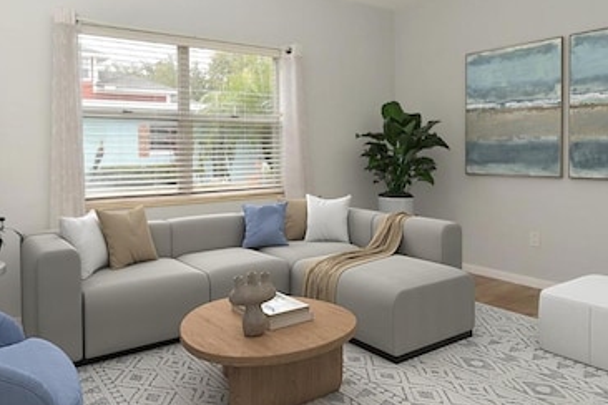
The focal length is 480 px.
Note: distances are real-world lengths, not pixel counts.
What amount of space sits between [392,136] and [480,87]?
3.06 ft

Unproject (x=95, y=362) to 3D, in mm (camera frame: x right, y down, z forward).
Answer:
(-1248, 949, 2796)

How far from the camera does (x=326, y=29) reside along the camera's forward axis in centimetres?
502

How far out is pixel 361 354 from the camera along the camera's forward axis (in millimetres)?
3038

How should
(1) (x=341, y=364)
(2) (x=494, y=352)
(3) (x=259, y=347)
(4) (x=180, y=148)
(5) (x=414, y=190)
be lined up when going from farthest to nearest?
(5) (x=414, y=190) → (4) (x=180, y=148) → (2) (x=494, y=352) → (1) (x=341, y=364) → (3) (x=259, y=347)

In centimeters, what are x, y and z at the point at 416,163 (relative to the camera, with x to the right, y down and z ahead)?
(109, -41, 505)

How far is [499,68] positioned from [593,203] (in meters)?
1.42

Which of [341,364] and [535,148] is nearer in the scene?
[341,364]

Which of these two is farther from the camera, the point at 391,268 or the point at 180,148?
the point at 180,148

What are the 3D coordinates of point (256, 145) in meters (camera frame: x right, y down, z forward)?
(-0.49, -0.57, 4.69)

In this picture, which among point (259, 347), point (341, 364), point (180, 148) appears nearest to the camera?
point (259, 347)

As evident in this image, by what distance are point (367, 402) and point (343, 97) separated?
3.47m

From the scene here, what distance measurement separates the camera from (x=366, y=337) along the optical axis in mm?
3050

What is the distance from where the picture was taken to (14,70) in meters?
3.13

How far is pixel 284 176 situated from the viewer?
4796mm

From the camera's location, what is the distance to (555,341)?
316 centimetres

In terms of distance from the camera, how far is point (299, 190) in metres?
4.78

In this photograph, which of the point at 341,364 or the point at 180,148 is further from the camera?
the point at 180,148

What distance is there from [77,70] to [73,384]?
243cm

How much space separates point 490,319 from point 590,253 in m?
1.20

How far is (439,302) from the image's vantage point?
3.12 meters

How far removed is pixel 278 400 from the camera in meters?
2.34

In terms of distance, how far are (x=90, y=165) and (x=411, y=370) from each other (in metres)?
2.68
